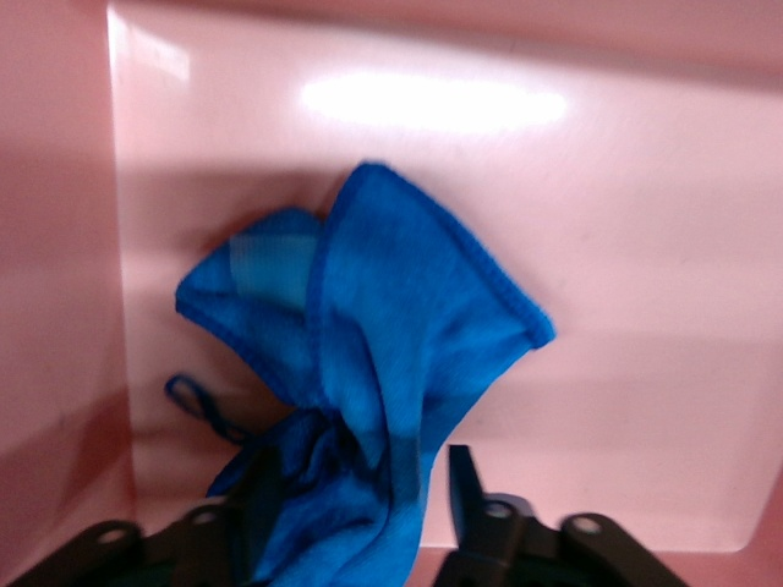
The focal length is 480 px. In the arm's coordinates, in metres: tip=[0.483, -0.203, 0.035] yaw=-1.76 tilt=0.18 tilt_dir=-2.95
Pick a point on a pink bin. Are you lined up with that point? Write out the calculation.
Pink bin: at (602, 137)
Going straight down, the gripper lands at: (363, 464)
Error right in the image ≈ 0.090 m
Error up in the image ≈ 0.110 m
Image right, in the arm's axes = (cos(yaw), sin(yaw)) = (cos(-1.76), sin(-1.76)) = (-0.188, -0.982)
Image up, in the arm's axes = (-sin(yaw), cos(yaw)) = (0.982, -0.188)
Move = error right × image right + error up × image up = 0.090 × (-0.188, -0.982) + 0.110 × (0.982, -0.188) = (0.091, -0.109) m
Goal = tip + move = (0.483, -0.203) + (0.091, -0.109) = (0.574, -0.312) m
Distance to move = √(0.091² + (-0.109)²) = 0.142 m
Lined up (within 0.02 m)? 0.142 ≥ 0.02, so no
